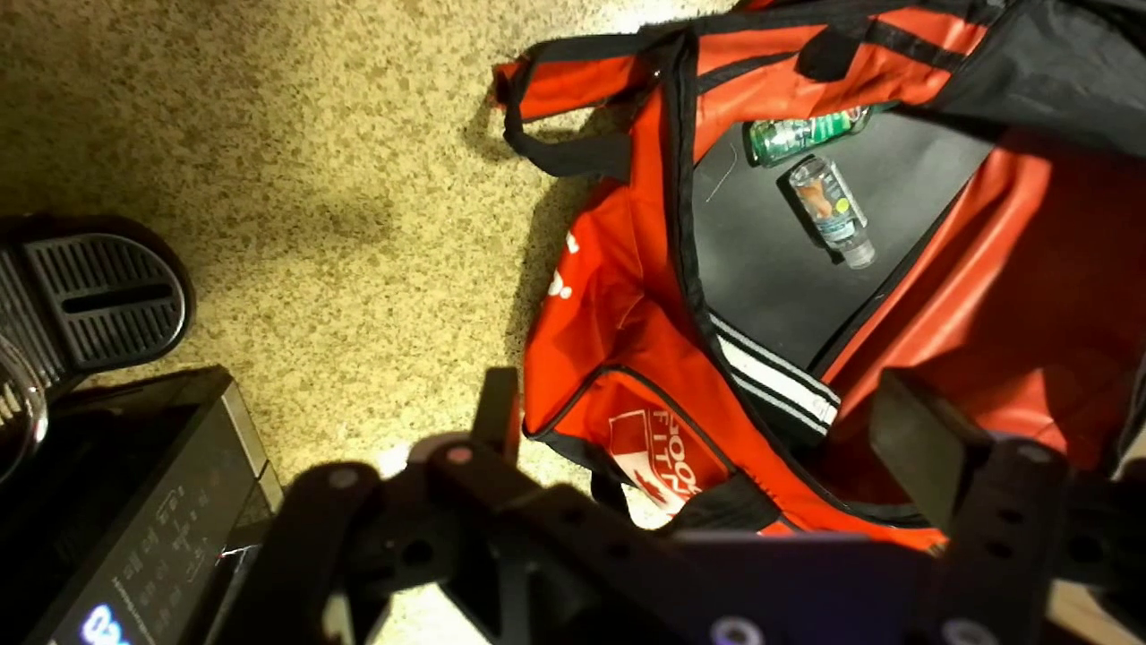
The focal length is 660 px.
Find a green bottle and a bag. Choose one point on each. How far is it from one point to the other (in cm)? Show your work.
Green bottle: at (777, 140), depth ~ 49.2 cm
Bag: at (678, 401), depth ~ 40.7 cm
Gap across the image ~ 20.6 cm
Depth gap = 49.2 - 40.7 = 8.5 cm
Total distance = sqrt(gap across the image**2 + depth gap**2) = sqrt(20.6**2 + 8.5**2) = 22.3 cm
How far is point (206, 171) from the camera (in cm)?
45.9
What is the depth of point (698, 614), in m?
0.071
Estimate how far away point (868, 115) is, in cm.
49.9
